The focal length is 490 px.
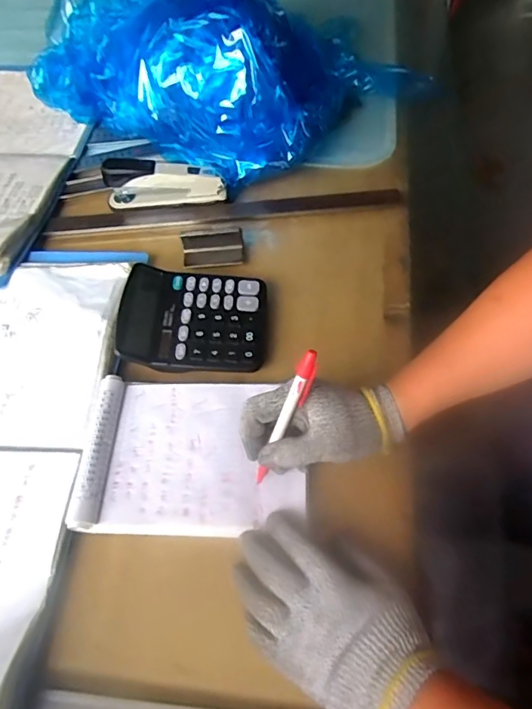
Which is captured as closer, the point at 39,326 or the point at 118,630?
the point at 118,630

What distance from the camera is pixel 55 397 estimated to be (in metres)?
0.497

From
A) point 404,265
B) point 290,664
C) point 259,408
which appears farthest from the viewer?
point 404,265

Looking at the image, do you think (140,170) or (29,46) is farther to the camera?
(29,46)

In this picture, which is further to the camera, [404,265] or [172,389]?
[404,265]

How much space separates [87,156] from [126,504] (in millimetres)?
519

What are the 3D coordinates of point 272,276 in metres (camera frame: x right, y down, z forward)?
(0.008, -0.090, 0.570)

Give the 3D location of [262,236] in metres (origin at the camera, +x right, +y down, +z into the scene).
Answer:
(-0.004, -0.144, 0.600)

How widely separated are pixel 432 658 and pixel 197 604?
0.605 feet

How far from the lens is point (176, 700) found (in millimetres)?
375

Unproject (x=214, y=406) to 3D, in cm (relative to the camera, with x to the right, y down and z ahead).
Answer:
(-4.9, 5.0, 47.3)

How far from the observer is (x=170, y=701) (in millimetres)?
375

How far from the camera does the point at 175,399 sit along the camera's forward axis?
0.483 m

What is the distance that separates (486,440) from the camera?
2.276 ft

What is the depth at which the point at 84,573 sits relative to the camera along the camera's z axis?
42.2 cm

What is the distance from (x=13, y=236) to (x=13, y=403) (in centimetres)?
22.0

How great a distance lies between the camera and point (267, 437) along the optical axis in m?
0.401

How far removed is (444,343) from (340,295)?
17.0cm

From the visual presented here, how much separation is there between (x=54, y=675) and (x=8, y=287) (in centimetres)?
39.9

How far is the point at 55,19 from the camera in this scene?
74.8 cm

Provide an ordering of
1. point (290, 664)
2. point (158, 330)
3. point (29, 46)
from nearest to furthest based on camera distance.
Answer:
point (290, 664), point (158, 330), point (29, 46)

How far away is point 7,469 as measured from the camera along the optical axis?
1.522ft

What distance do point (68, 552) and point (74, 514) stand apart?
0.129ft
